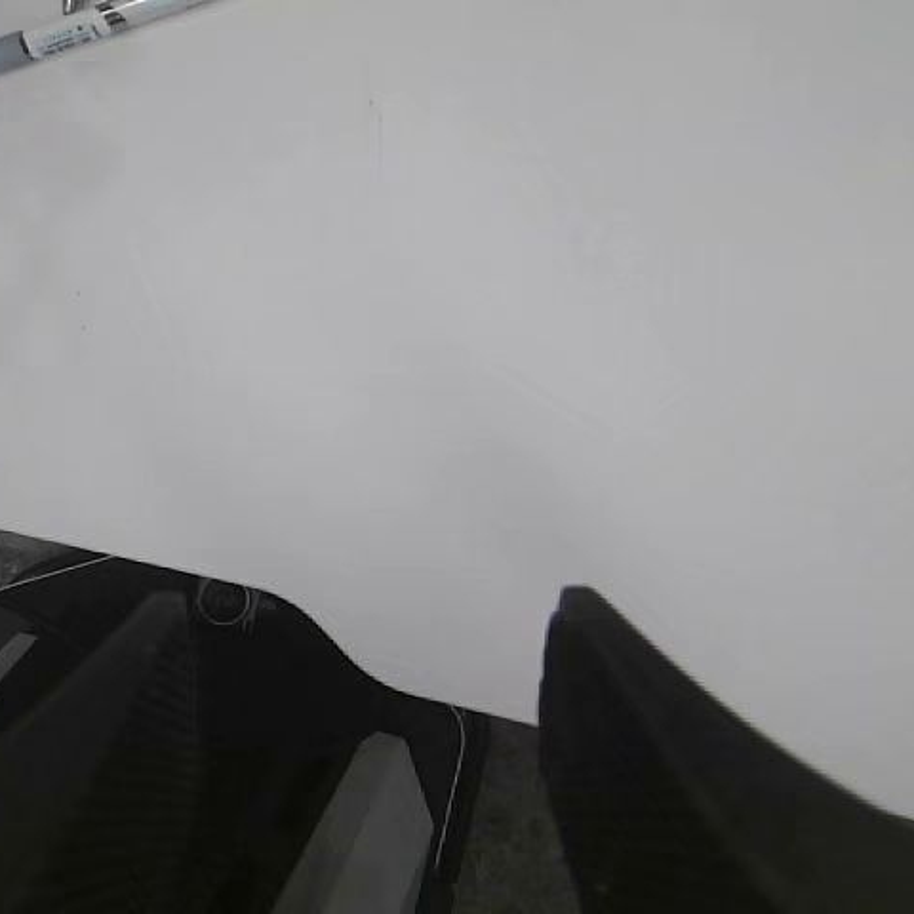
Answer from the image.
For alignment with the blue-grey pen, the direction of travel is left.
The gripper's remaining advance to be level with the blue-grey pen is 0.31 metres.
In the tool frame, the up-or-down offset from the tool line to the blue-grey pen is 0.05 metres up.
